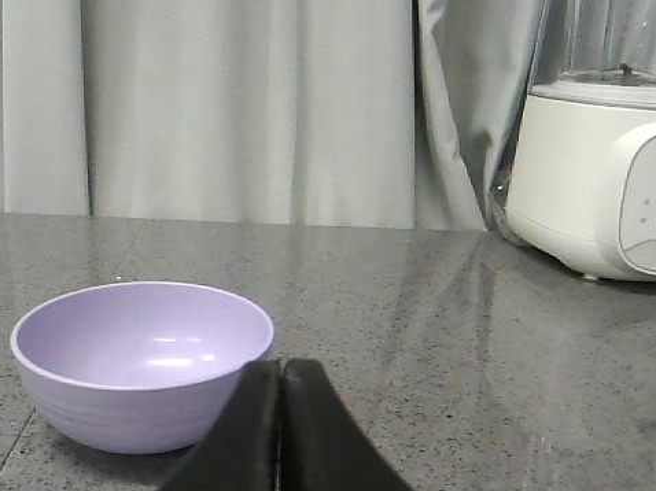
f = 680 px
Need the farther of the spot at pixel 217,298 and the white blender at 629,139 from the camera. Reply in plain English.
The white blender at 629,139, it's more distant.
So how far away from us is the spot at pixel 265,70 in this picture? Reply in plain English.
That's 76.5 cm.
Estimate how far from the lens the spot at pixel 552,414 is. Reply in plain English.
Close to 42.5 cm.
